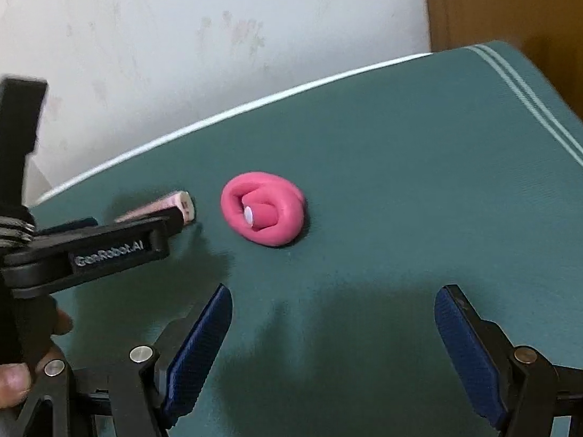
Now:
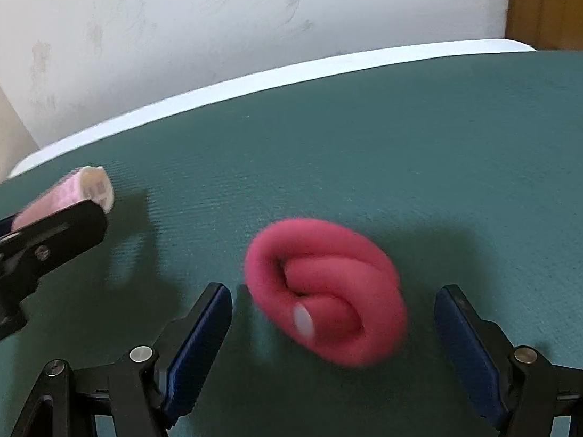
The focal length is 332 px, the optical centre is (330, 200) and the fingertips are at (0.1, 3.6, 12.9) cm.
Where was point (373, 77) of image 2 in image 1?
[315, 93]
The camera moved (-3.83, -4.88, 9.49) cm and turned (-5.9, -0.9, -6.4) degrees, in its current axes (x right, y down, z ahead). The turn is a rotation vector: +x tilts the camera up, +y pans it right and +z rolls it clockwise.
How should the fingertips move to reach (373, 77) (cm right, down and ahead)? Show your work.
Same point in image 1: (315, 93)
Lens distortion: too large to triangulate
Estimated depth: about 18.9 cm
Right of the camera: about 2.6 cm
Down from the camera: about -7.4 cm
From the fingertips = (right, down, depth) - fingertips = (2.6, -7.4, 18.9) - (0.1, 3.6, 12.9) = (2.5, -11.0, 6.0) cm
Between the fingers? no
